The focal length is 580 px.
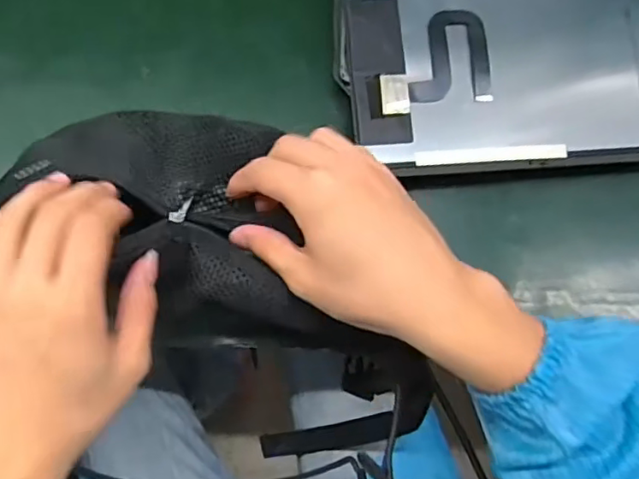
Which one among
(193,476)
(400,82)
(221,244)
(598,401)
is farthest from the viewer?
(193,476)

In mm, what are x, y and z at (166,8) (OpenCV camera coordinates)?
(-127, -190, 478)

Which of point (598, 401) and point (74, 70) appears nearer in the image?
point (598, 401)

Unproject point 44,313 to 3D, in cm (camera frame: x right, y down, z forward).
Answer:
(-13.2, 3.5, 26.5)

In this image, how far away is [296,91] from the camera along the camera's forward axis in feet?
1.534

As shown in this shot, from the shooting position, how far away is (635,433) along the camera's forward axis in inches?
12.10

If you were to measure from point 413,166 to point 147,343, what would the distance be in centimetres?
23.2

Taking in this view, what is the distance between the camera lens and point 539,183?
49.6 cm

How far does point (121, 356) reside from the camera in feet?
0.971

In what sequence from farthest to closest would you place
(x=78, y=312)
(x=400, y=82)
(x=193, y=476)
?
(x=193, y=476)
(x=400, y=82)
(x=78, y=312)

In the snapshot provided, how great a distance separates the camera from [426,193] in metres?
0.486

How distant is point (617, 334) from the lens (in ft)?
1.076

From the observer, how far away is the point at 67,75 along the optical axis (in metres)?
0.460

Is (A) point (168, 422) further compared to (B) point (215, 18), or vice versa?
(A) point (168, 422)

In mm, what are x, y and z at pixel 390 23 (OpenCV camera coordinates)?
(52, -163, 456)

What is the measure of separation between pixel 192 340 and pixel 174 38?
24.6cm

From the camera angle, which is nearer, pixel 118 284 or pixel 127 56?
pixel 118 284

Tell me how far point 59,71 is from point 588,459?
0.456 metres

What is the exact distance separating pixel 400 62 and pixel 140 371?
0.966 ft

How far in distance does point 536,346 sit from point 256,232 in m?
0.165

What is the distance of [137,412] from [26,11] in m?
0.381

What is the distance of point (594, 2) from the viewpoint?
0.470m

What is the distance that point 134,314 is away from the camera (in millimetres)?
307
